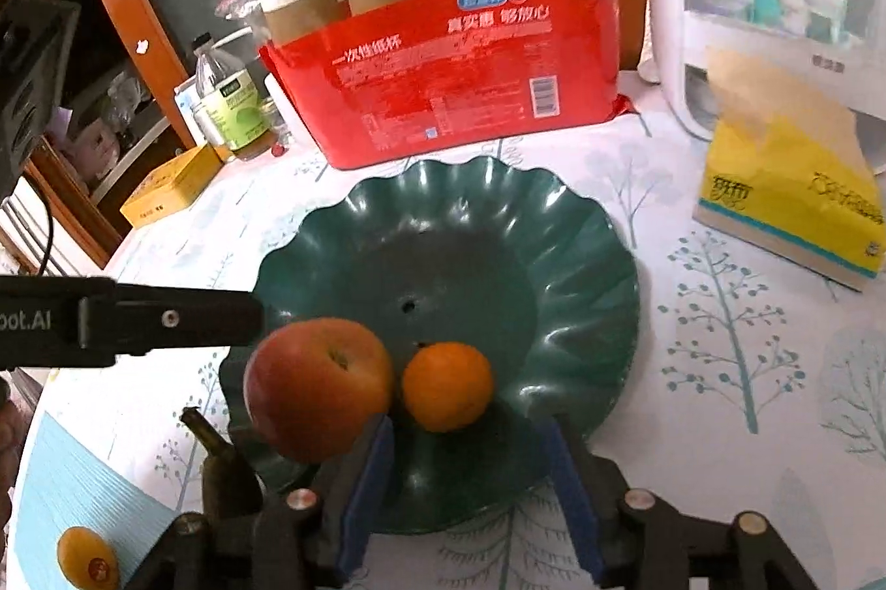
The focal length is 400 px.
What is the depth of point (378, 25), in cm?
21.9
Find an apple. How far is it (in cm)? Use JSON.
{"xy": [316, 377], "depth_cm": 14.4}
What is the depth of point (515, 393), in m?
0.180
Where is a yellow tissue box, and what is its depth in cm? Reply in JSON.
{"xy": [175, 183], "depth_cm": 40.5}
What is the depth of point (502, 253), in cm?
23.5
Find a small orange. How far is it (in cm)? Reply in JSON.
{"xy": [447, 383], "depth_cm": 15.2}
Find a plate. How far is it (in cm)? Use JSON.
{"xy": [487, 254], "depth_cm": 23.8}
